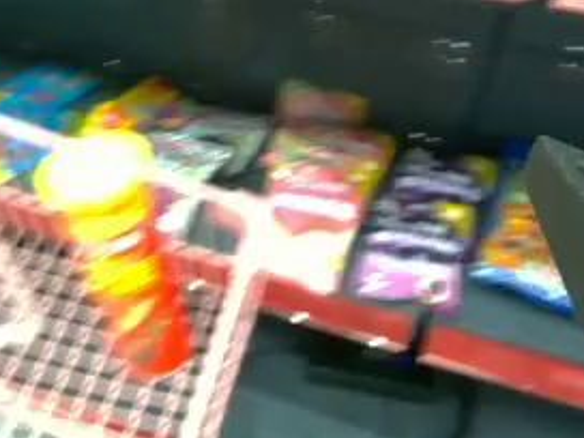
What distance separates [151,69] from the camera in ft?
3.229

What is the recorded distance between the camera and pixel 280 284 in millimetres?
764

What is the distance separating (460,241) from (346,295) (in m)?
0.149

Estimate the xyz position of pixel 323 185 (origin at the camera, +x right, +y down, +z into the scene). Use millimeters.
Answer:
(36, -38, 823)

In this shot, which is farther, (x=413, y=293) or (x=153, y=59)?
(x=153, y=59)

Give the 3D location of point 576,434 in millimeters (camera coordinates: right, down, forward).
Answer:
(422, 323, 1114)

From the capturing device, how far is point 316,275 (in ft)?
2.513

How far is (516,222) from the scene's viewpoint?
809 millimetres

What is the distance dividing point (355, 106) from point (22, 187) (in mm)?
444

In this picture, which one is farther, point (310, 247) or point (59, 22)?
point (59, 22)

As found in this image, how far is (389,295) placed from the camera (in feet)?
2.463

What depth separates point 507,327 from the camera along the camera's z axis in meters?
0.747

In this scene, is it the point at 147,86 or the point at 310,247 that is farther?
the point at 147,86

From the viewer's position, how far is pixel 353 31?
2.847 feet

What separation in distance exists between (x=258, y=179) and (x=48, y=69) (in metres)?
0.371

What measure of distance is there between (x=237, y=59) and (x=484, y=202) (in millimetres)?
367

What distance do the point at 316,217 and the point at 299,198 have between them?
3.1cm

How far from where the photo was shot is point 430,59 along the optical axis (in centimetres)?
86.8

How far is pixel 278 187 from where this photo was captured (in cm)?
82.2

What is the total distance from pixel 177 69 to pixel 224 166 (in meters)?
0.197

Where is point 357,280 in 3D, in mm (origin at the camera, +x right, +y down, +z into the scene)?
(69, 66, 766)
